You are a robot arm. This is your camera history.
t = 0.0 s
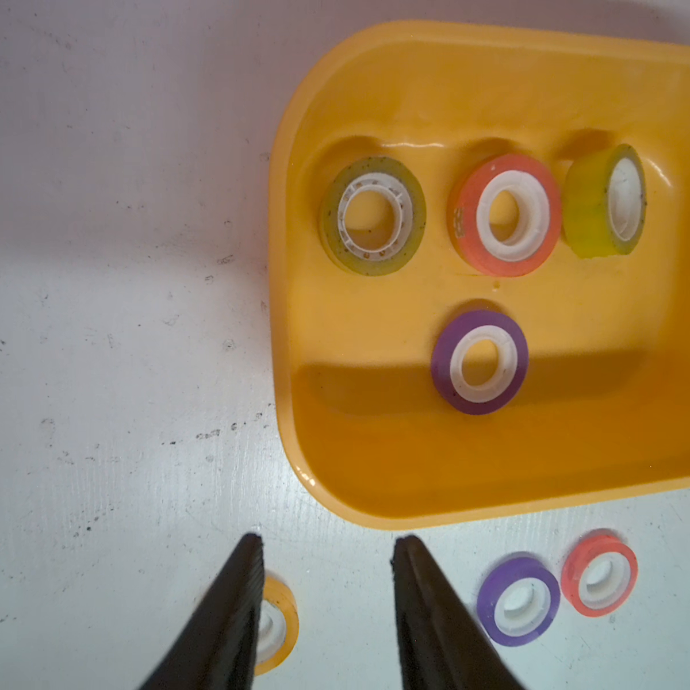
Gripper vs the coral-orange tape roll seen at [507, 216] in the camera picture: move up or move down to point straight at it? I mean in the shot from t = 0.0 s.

Up, in the camera frame.

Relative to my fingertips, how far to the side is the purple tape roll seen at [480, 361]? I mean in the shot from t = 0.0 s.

Roughly 8.5 cm right for the purple tape roll seen at [480, 361].

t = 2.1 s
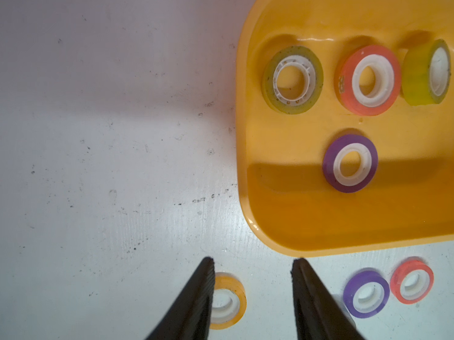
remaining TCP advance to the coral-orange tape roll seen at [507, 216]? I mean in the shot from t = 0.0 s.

14.1 cm along the approach axis.

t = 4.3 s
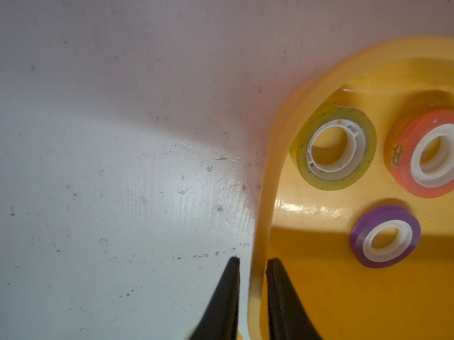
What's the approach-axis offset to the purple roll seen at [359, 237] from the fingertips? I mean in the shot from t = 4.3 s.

That'd be 5.4 cm.

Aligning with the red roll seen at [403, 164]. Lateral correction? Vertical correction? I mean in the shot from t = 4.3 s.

Roughly 9.8 cm right and 2.4 cm up.

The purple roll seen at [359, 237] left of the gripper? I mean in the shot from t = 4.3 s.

No.

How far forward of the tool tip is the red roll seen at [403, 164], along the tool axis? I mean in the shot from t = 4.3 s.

Approximately 5.3 cm.

